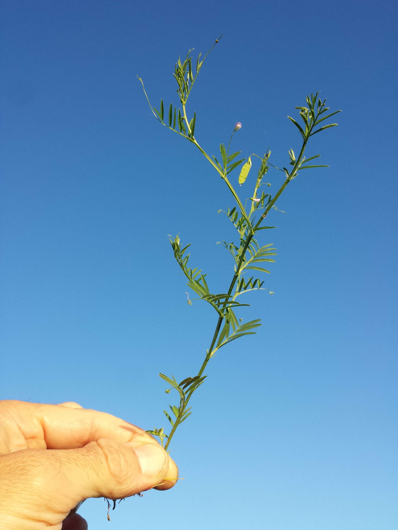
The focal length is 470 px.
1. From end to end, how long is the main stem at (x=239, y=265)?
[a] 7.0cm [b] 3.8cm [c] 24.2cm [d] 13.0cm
[d] 13.0cm
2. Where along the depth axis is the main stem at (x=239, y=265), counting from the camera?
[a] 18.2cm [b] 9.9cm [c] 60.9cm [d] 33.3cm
[a] 18.2cm
